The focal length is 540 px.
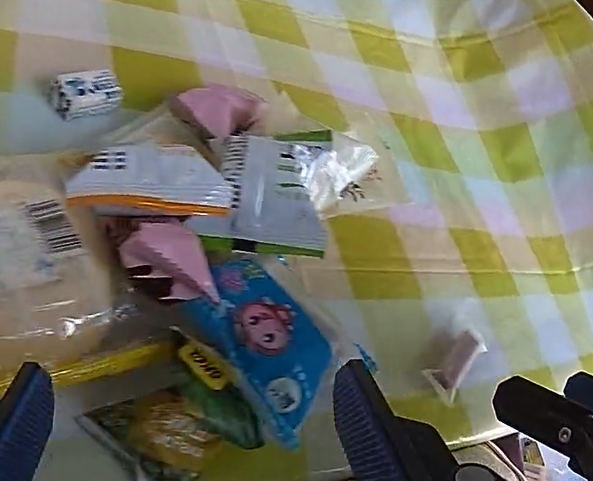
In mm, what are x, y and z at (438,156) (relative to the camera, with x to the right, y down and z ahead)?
(118, -67, 430)

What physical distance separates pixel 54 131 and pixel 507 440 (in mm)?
333

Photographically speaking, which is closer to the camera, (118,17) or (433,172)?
(118,17)

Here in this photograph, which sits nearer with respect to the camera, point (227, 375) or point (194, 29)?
point (227, 375)

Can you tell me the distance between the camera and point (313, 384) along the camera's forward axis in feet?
0.599

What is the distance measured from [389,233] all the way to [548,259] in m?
0.203

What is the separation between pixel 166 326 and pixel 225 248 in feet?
0.134

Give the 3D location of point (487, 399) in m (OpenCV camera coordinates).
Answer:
(0.116, 0.092, 0.298)

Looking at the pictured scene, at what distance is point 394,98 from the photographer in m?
0.444

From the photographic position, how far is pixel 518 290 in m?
0.386

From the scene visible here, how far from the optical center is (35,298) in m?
0.146

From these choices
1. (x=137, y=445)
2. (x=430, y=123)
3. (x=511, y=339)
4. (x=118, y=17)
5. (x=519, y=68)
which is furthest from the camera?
(x=519, y=68)

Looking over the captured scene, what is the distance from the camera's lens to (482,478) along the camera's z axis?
0.257 ft

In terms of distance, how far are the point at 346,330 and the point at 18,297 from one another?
0.165 m

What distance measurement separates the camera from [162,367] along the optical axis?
196 mm

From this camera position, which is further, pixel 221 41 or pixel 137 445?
pixel 221 41

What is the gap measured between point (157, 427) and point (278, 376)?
43 mm

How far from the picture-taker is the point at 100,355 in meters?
0.164

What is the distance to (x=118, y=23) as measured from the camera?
313 mm

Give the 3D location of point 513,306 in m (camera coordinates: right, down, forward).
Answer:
(0.158, 0.047, 0.368)

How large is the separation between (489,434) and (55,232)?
10.14 inches

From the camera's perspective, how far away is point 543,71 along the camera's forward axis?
1.604 feet

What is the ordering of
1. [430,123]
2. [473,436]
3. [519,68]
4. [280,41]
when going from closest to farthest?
[473,436]
[280,41]
[430,123]
[519,68]
